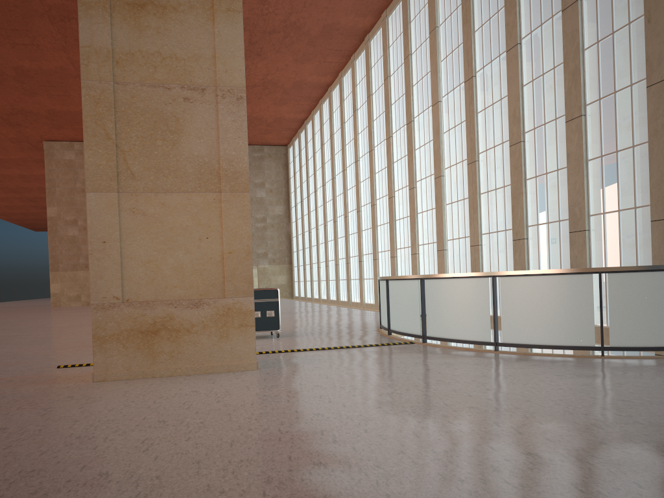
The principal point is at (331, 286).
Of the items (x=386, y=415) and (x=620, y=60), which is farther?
(x=620, y=60)

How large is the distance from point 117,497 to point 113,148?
305 inches

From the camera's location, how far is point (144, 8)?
429 inches

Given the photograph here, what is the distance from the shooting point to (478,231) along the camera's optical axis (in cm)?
2393

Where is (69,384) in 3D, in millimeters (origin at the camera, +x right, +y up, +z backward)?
(-4815, -1791, -10533)

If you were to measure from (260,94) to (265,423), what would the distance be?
44.6m

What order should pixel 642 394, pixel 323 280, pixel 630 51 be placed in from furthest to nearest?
pixel 323 280 > pixel 630 51 > pixel 642 394

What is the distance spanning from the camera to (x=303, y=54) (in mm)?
39594

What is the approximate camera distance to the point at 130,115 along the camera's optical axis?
1083 cm

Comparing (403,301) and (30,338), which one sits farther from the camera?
(30,338)

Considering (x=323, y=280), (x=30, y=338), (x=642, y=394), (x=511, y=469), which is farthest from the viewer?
(x=323, y=280)

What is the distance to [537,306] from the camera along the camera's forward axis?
39.2ft

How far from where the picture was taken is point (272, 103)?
50.1 meters

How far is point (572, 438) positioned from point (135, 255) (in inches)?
323

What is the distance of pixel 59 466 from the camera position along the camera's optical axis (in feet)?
18.5

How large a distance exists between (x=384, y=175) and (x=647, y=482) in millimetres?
31720

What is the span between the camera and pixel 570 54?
17.9m

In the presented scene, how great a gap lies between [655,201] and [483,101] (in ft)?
33.7

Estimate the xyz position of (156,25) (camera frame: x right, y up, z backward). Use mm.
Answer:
(-3345, 4977, -10942)

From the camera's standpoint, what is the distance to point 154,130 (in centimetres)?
1093

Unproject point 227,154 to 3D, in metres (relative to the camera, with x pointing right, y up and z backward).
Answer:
(-2.05, 2.59, -11.24)

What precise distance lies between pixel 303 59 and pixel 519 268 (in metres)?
26.2
